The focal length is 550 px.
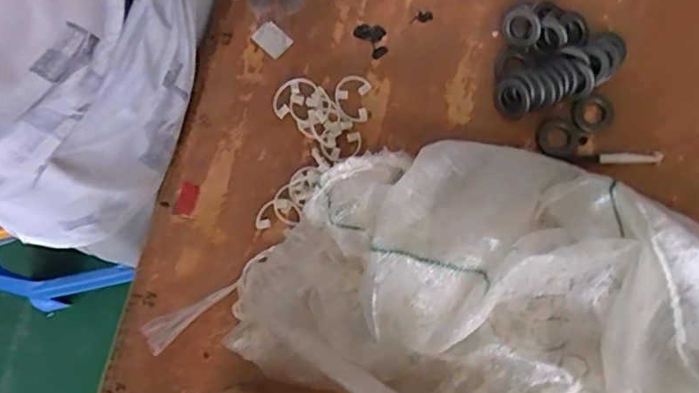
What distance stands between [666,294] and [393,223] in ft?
0.882

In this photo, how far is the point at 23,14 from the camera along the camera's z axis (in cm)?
33.2

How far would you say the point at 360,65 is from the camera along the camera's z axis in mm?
644

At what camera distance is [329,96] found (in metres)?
0.626

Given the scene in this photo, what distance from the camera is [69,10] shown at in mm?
357

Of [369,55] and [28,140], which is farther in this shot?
[369,55]

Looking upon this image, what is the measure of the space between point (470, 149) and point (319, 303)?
8.20 inches

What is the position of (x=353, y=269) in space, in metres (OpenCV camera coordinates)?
(0.004, 0.071, 0.535)

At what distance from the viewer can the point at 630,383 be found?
1.511ft

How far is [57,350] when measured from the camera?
4.215 ft

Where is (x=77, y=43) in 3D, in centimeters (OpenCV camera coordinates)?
(-17.9, -10.0, 37.6)

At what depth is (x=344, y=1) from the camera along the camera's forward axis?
2.157 ft

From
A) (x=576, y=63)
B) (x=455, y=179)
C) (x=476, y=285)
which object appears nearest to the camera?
(x=476, y=285)

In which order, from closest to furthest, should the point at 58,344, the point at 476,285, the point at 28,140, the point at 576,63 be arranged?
the point at 28,140
the point at 476,285
the point at 576,63
the point at 58,344

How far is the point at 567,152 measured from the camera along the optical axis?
0.603m

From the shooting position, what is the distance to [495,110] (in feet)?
2.050

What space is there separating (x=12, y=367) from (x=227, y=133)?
1060 millimetres

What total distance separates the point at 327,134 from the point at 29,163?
0.952 feet

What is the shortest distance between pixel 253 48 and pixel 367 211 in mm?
268

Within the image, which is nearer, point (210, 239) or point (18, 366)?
point (210, 239)

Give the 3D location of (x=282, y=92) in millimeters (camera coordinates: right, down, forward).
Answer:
(-75, -116, 629)

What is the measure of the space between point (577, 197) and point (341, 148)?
24.8 cm

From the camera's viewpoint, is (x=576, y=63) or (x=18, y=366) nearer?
(x=576, y=63)
